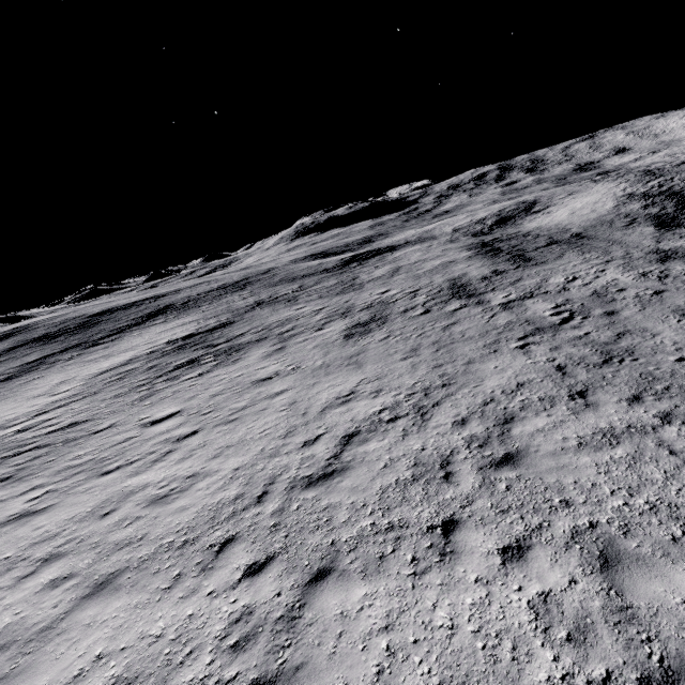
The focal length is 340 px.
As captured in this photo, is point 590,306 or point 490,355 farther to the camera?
point 590,306

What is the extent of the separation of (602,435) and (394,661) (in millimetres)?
6216

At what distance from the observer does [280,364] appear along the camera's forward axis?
18.2 meters

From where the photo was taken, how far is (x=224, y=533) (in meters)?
6.82

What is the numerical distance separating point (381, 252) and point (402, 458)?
161 feet

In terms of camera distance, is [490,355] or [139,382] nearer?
[490,355]

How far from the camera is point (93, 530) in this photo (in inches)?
312

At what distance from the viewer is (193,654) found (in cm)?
457

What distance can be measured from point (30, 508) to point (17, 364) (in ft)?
129

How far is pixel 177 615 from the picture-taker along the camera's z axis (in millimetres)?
5211

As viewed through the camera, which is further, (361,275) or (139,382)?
(361,275)

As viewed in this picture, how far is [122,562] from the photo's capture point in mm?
6645

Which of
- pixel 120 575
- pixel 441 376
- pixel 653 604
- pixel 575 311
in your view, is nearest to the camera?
pixel 653 604

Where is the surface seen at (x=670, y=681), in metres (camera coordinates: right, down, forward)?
(3.20, 3.31, 3.34)

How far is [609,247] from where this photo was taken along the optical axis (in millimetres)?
25234

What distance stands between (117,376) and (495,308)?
2543 cm

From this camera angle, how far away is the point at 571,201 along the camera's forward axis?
1885 inches

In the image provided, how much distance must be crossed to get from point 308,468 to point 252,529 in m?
2.04

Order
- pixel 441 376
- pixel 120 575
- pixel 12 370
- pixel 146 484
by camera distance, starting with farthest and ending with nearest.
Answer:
1. pixel 12 370
2. pixel 441 376
3. pixel 146 484
4. pixel 120 575

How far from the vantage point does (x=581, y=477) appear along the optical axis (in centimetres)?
625

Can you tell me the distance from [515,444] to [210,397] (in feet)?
42.3

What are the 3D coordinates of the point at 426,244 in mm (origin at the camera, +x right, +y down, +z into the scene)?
(12335, -14377, 50281)

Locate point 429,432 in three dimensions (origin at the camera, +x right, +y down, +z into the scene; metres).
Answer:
(2.26, 2.35, 8.89)
